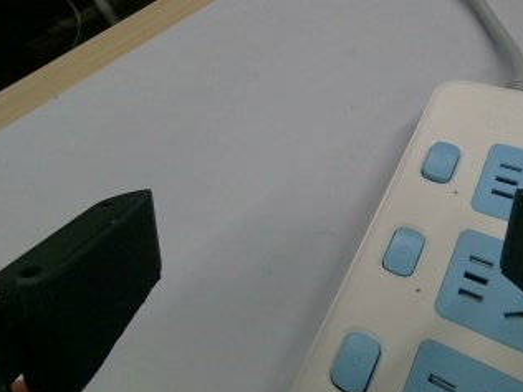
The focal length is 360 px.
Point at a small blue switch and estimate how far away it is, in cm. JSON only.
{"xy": [444, 154], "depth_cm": 14.7}
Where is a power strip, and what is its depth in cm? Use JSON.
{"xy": [434, 333], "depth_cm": 11.5}
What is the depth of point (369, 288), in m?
0.13
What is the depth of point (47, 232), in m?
0.20
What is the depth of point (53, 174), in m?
0.23
